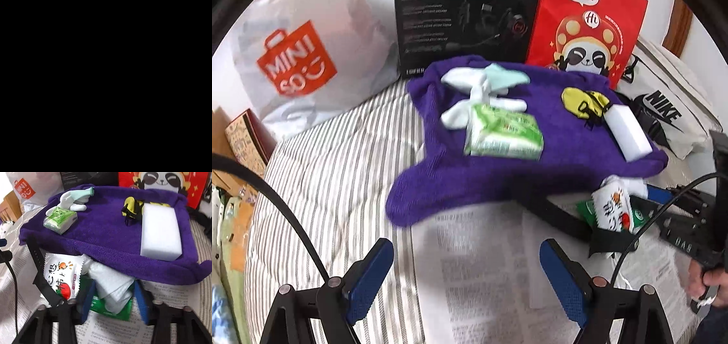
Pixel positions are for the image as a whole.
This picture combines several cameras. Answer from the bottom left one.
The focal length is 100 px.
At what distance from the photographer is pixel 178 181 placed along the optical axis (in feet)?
0.49

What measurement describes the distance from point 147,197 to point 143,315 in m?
0.24

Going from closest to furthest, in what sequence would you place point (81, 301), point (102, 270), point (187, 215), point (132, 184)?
1. point (81, 301)
2. point (102, 270)
3. point (187, 215)
4. point (132, 184)

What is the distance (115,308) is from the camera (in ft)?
0.35

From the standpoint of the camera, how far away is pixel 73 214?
7.55 inches

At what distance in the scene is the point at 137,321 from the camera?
99mm

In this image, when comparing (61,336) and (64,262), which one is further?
(64,262)

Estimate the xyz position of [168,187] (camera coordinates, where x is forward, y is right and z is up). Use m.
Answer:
(0.173, 0.145, 0.169)

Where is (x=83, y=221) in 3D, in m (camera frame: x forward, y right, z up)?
(0.202, -0.047, 0.074)

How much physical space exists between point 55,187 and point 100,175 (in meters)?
0.18

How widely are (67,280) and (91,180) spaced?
292 mm

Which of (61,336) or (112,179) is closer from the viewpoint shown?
(61,336)

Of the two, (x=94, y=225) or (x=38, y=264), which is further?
(x=94, y=225)

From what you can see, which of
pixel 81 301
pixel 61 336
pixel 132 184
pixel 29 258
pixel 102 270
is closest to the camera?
pixel 61 336

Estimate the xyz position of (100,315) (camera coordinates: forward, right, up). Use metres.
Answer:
(0.109, -0.007, -0.067)

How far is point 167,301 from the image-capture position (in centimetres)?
10.4

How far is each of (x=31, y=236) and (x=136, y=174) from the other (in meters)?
0.27

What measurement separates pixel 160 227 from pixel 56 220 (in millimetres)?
187

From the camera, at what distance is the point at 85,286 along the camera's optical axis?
10.0cm

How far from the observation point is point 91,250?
0.393 feet

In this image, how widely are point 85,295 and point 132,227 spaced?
0.14 meters

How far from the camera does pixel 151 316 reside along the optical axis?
0.208ft

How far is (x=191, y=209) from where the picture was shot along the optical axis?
178mm
